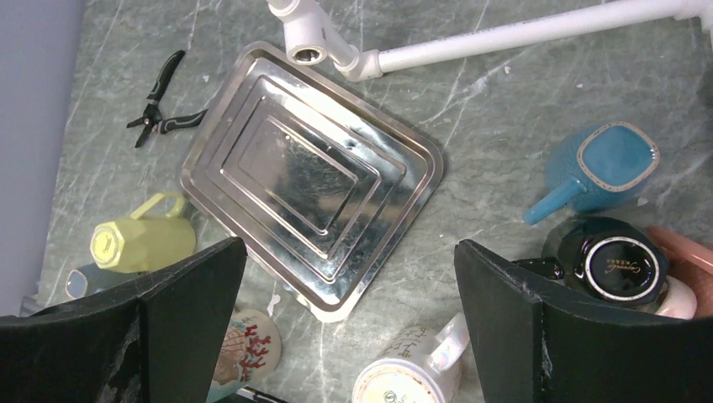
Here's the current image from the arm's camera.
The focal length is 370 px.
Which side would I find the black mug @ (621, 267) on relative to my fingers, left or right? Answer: right
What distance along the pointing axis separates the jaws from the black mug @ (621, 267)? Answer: 2.1 inches
